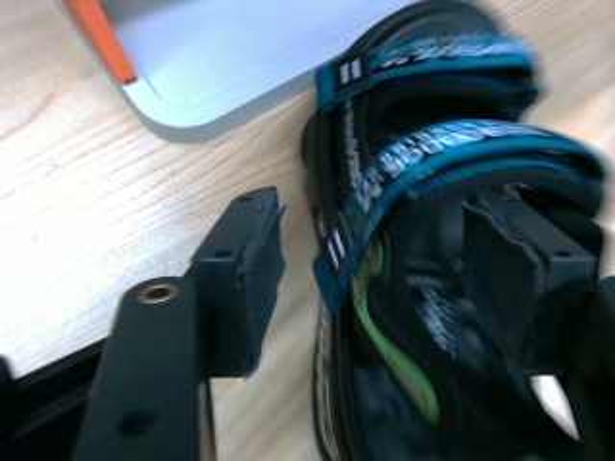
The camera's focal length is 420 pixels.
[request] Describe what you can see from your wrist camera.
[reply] A dark sandal with patterned blue straps lies between my gripper's fingers on a pale wooden surface. Behind it, near the top of the view, is part of a light grey, tray-like object with a strip of orange on it. Parts of the view are blurry.
[request] Which of these is closer to the viewer: point (396, 206) or point (300, 37)?
[reply] point (396, 206)
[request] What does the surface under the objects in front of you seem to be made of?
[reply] It seems to be made of wood, or something with a wood-grain finish.
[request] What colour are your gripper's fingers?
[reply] My gripper's fingers are black.
